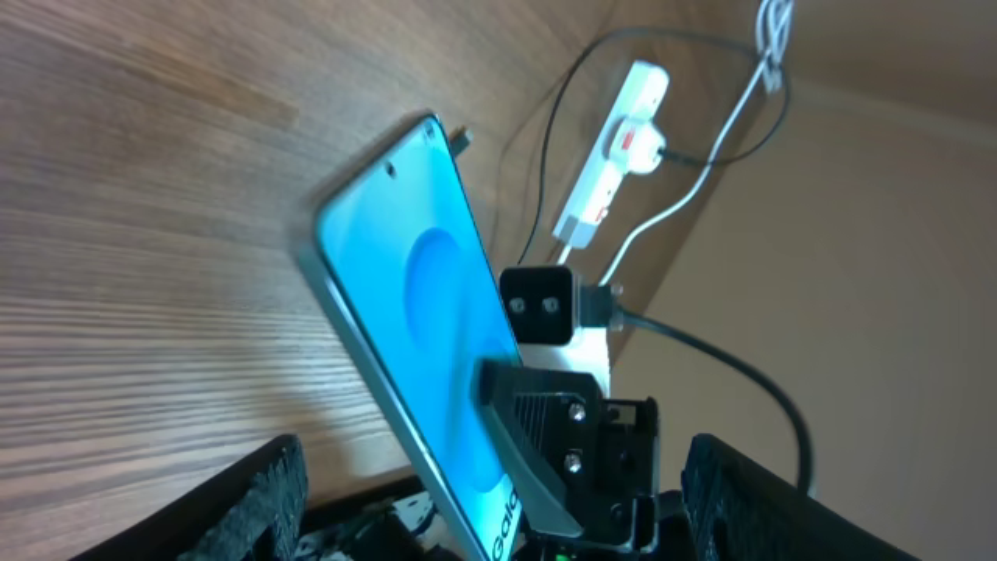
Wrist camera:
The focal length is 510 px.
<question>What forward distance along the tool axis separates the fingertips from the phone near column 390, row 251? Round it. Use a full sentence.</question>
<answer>Projected onto the approach axis, the distance from the fingertips to the phone near column 390, row 251 comes to 4 cm.</answer>
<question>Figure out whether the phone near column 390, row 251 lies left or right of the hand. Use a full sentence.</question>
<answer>To reach the phone near column 390, row 251, the hand has to go left.</answer>
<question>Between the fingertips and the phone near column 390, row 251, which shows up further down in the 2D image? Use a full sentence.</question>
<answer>In the 2D image, the fingertips appear further down.</answer>
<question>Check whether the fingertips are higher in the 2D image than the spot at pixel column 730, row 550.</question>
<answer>Yes.</answer>
